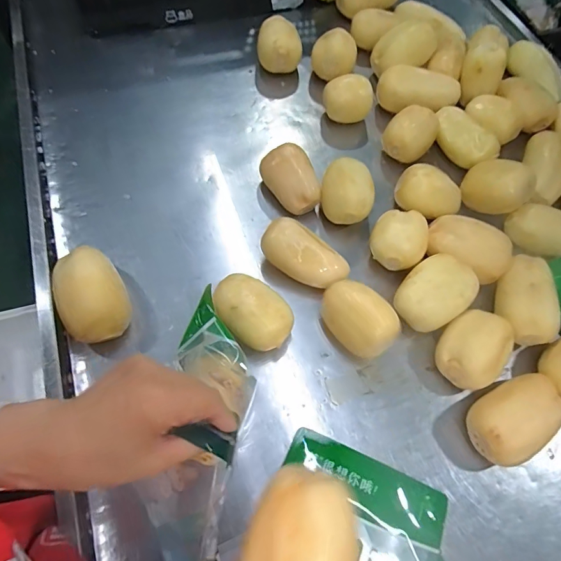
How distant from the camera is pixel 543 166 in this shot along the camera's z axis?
67.3 cm

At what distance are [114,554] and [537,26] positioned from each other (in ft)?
4.443

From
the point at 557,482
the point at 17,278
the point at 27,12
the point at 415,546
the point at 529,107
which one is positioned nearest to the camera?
the point at 415,546

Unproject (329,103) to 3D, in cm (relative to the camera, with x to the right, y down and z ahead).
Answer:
(9.2, -33.4, 74.7)

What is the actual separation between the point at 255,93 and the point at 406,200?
38.0 centimetres

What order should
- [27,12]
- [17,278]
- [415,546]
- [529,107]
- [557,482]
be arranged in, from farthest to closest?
1. [17,278]
2. [27,12]
3. [529,107]
4. [557,482]
5. [415,546]

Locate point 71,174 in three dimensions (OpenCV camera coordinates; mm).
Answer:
(-355, -180, 673)

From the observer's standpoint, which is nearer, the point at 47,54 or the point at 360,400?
the point at 360,400

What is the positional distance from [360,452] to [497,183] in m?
0.460

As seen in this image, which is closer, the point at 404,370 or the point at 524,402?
the point at 524,402

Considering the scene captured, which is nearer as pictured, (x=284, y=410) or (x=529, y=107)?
(x=284, y=410)

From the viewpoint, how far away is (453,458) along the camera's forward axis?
1.689 feet

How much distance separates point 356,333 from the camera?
0.540 meters

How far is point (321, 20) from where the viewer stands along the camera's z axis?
92.7 centimetres

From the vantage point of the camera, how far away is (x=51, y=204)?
644 mm

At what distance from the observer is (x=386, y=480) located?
48.7cm

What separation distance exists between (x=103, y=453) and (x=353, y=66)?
81.6cm

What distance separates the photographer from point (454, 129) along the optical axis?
0.705 meters

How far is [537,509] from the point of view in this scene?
1.608ft

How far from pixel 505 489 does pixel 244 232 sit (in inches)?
19.99

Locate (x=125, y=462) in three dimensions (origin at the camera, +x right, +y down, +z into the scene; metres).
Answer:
(-0.095, 0.112, 0.244)

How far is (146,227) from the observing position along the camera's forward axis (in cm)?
62.3

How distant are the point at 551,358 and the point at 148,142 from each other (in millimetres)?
730
